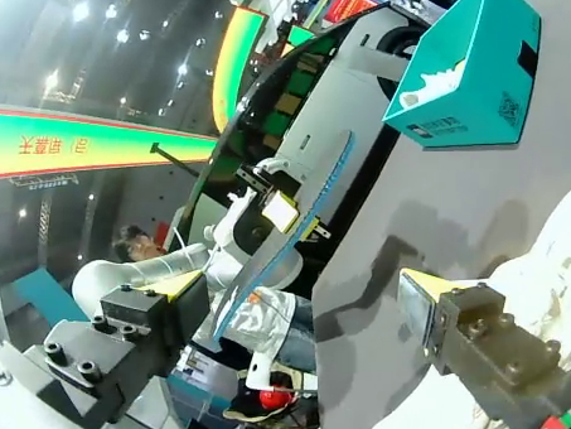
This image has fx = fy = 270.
The distance from the camera to pixel x=411, y=34 is 2.13 meters.
Pixel x=117, y=99 lies at roughly 4.64 meters from the camera.
Along the camera's viewing axis, pixel x=415, y=311 is 0.10 meters out.
The straight-line distance between pixel x=122, y=90 and pixel x=143, y=217 is 3.24 meters.
